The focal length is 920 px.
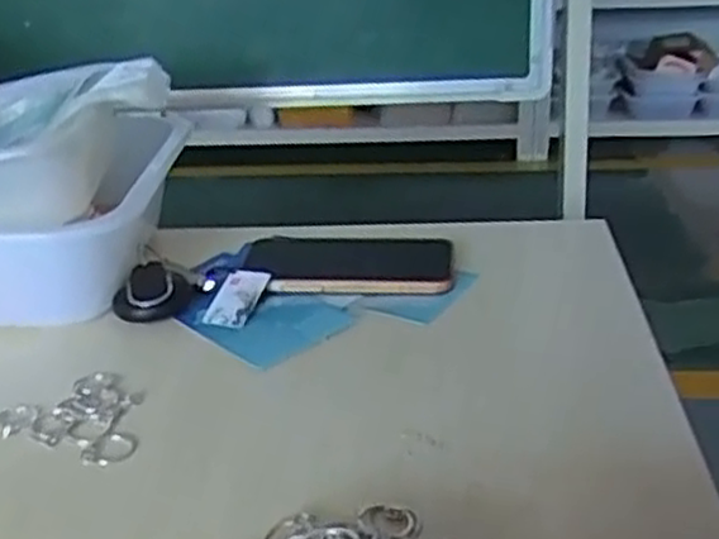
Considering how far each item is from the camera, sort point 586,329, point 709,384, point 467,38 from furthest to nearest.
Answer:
point 709,384 > point 467,38 > point 586,329

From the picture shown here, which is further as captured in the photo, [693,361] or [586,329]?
[693,361]

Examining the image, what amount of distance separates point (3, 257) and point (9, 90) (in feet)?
0.769

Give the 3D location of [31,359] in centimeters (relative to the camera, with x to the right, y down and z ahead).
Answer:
(-19.3, 5.3, 54.0)

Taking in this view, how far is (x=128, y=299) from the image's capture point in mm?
599

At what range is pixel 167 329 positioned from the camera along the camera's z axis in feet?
1.913

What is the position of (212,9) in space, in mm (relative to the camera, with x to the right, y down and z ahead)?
(-153, -270, 955)

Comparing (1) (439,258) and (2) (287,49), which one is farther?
(2) (287,49)

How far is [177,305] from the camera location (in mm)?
604

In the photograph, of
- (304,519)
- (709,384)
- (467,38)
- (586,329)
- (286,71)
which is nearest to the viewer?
(304,519)

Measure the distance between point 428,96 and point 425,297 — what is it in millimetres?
318

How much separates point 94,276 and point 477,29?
0.543m

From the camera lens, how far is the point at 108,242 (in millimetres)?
556

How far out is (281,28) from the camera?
0.979 m

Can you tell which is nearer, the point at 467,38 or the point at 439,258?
the point at 439,258

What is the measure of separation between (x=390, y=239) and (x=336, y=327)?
0.391 feet

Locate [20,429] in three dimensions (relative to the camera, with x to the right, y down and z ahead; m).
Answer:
(-0.182, 0.086, 0.493)

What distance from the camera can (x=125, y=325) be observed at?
58.5 centimetres

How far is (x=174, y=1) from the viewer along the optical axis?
0.944 meters

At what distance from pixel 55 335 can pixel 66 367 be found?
40 mm

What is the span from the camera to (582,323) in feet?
1.884

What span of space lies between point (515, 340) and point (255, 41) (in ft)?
1.932

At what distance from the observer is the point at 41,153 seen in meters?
0.549
